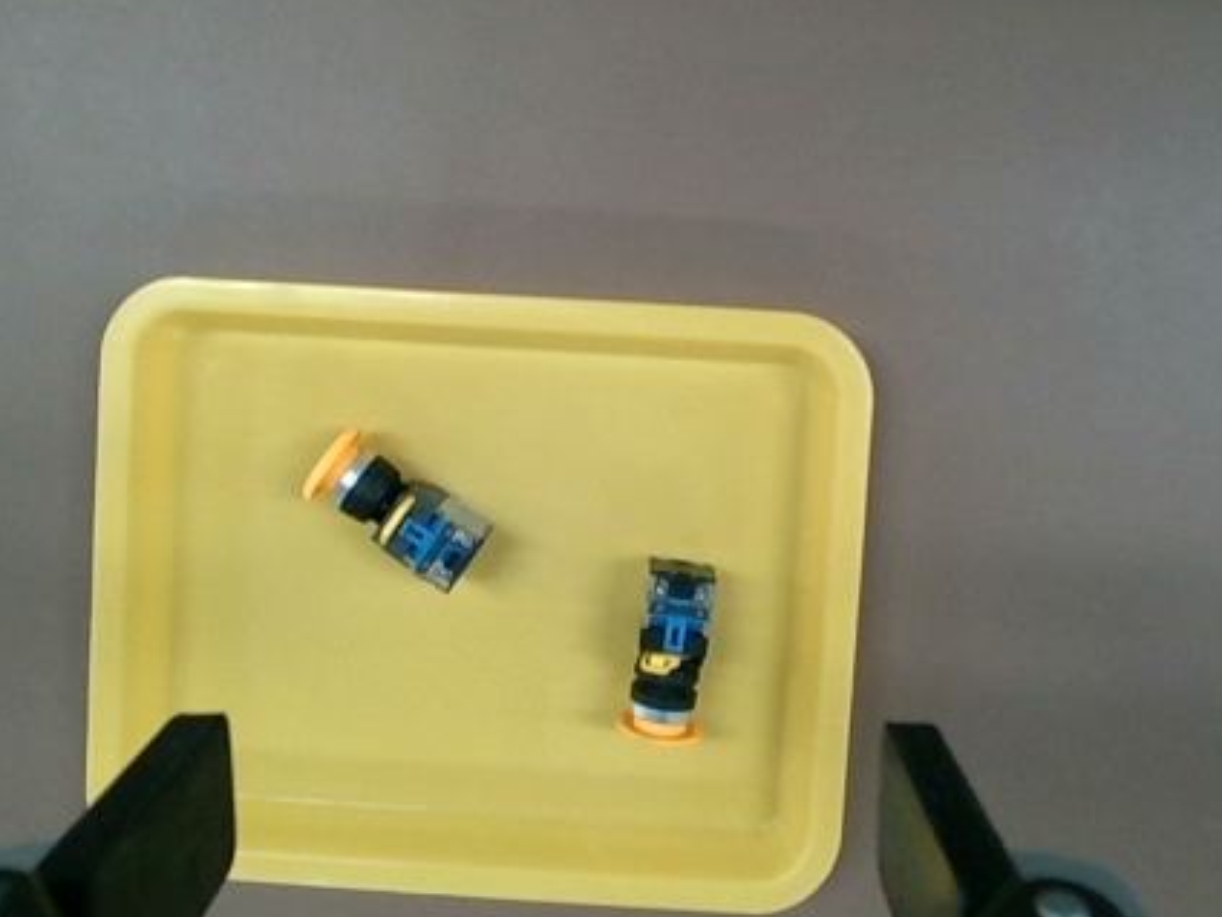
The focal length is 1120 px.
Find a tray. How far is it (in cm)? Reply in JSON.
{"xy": [425, 736], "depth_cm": 51.0}
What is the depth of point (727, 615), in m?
0.506
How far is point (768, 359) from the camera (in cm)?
49.4
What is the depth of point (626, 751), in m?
0.509
